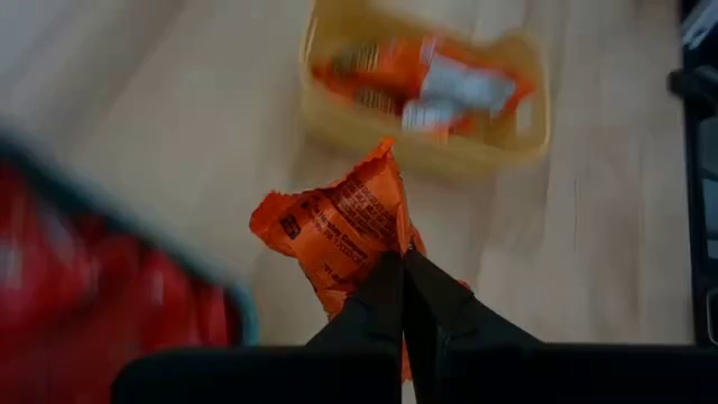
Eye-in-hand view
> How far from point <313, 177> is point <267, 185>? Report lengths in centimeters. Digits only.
2.9
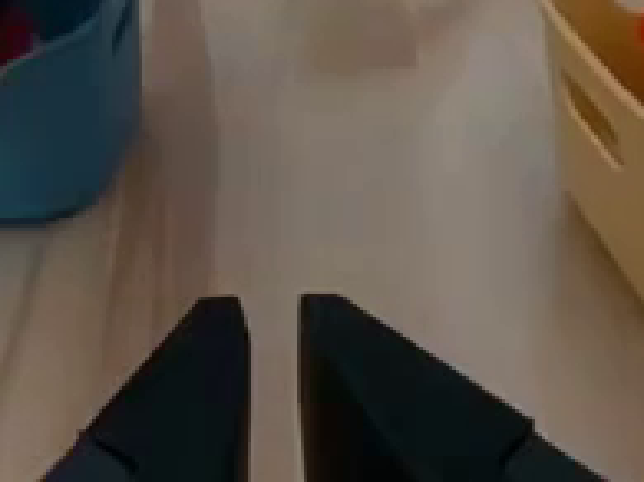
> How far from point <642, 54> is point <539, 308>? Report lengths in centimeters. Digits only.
6.8
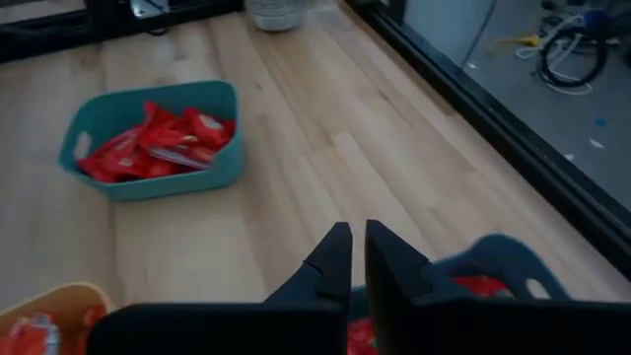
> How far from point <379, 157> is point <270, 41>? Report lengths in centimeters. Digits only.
26.3
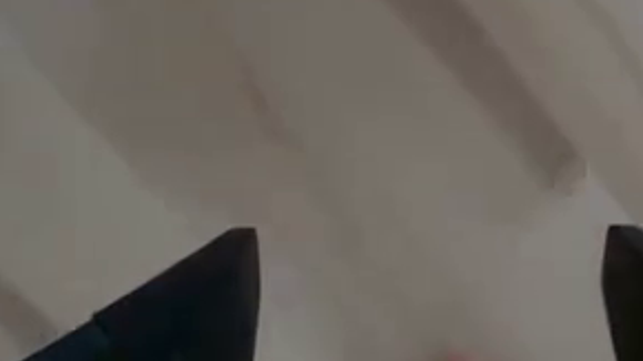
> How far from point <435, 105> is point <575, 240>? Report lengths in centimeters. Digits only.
5.6
